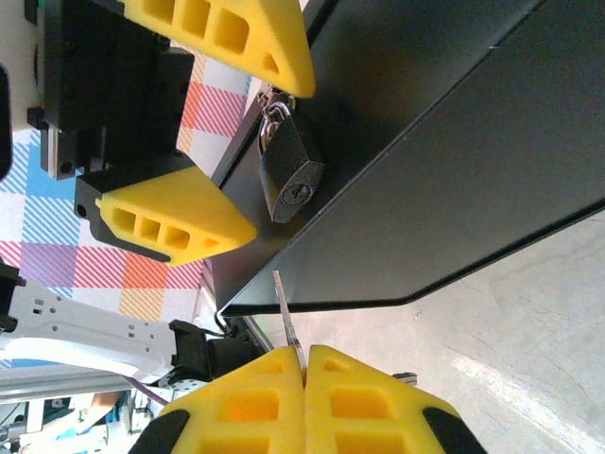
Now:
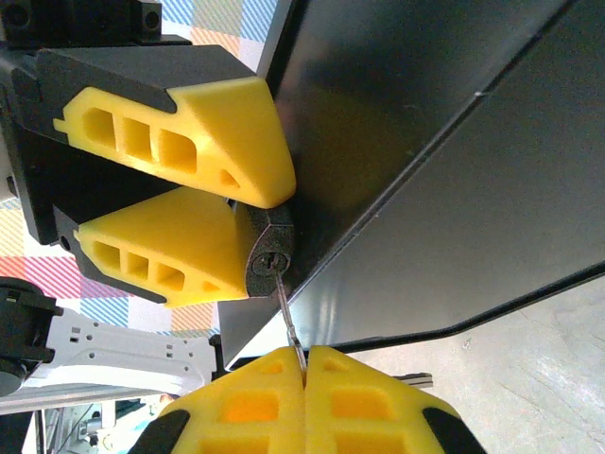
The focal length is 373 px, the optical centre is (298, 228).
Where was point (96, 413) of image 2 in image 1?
[20, 417]
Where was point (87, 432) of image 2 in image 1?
[8, 438]
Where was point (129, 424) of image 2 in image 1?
[54, 432]
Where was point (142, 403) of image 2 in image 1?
[70, 408]
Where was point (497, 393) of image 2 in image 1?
[443, 354]
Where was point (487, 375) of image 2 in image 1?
[434, 340]
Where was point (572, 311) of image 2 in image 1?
[504, 278]
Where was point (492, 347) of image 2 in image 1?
[439, 315]
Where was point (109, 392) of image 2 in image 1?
[44, 388]
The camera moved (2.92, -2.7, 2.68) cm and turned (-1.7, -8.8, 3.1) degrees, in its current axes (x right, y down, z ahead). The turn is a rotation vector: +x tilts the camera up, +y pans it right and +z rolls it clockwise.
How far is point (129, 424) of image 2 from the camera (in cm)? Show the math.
In image 1: (54, 432)
Lens distortion: small
With the camera's turn undone = (54, 432) rotated by (1.7, 8.8, -3.1) degrees = (141, 413)
Shift in x = 141 - 129 = 12 px
Pixels from centre = 141 - 298 = -157 px
Depth = (focal length · move right - pixels from centre · move ahead) / shift = (373 · 2.92 - (-157) · 2.68) / 12 = (1089.16 - (-420.76)) / 12 = 1509.92 / 12 = 125.8 cm
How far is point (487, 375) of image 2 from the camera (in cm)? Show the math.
In image 1: (434, 340)
Lens distortion: small
With the camera's turn undone = (434, 340) rotated by (1.7, 8.8, -3.1) degrees = (508, 326)
Shift in y = 326 - 375 = -49 px
Pixels from centre = 326 - 228 = 98 px
Depth = (focal length · move down - pixels from centre · move ahead) / shift = (373 · (-2.7) - 98 · 2.68) / (-49) = (-1007.1 - 262.64) / (-49) = -1269.74 / (-49) = 25.9 cm
